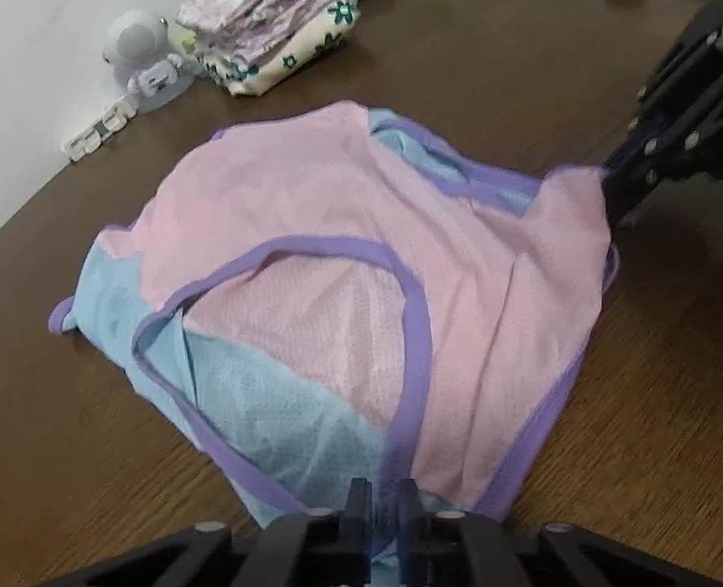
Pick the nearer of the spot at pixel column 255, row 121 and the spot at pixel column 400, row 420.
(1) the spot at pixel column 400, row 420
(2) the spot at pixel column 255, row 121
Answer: 1
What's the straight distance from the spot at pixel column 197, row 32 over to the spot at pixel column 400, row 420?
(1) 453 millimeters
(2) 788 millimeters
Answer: 1
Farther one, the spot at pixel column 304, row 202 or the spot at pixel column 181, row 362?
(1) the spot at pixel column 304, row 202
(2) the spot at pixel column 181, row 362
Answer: 1
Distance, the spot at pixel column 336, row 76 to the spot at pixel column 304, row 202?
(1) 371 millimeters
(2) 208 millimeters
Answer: 2
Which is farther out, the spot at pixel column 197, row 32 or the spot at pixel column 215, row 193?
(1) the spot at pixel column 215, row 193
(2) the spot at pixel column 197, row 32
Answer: 2
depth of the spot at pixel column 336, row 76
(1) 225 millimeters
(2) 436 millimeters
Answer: 2
